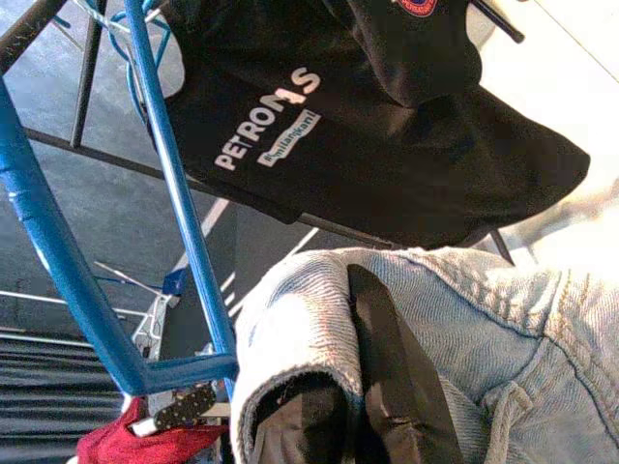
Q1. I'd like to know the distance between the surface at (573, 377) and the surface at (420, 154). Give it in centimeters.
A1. approximately 53.5 centimeters

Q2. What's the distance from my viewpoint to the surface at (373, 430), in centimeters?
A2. approximately 6.0 centimeters

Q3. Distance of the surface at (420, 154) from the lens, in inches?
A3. approximately 24.2 inches

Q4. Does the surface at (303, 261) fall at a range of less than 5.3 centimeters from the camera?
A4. no

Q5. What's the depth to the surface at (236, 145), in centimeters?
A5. approximately 63.1 centimeters

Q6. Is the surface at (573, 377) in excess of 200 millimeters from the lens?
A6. no

